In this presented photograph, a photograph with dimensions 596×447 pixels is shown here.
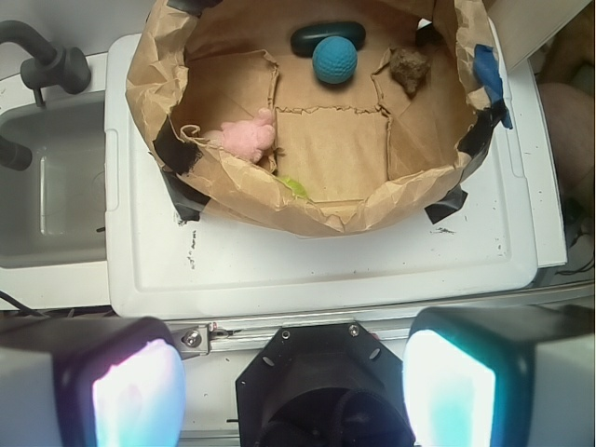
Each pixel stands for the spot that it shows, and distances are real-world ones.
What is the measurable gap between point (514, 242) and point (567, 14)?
7.86 inches

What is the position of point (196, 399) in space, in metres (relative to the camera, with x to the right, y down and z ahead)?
(-0.081, 0.158, 0.277)

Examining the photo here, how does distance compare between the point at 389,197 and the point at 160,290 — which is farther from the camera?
the point at 160,290

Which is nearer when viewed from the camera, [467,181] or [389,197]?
[389,197]

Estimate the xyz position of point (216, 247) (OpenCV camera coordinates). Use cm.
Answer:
(-6.2, 1.8, 28.6)

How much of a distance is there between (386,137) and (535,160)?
0.160m

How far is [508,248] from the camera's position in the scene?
0.278m

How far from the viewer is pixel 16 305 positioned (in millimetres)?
285

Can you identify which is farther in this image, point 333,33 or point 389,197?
point 333,33

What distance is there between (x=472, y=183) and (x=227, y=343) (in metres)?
0.274

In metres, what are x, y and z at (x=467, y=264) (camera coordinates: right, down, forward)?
(0.170, 0.034, 0.277)

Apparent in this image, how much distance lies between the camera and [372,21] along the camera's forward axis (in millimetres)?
289

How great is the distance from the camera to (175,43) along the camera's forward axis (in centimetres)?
20.2

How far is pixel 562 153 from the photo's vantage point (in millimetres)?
420

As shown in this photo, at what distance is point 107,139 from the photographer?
298mm

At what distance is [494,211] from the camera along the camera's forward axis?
0.925 feet

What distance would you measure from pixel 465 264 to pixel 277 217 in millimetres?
203

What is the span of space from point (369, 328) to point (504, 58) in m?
0.305

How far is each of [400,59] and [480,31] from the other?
89 mm

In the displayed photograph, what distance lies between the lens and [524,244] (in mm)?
278

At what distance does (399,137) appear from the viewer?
0.282 metres
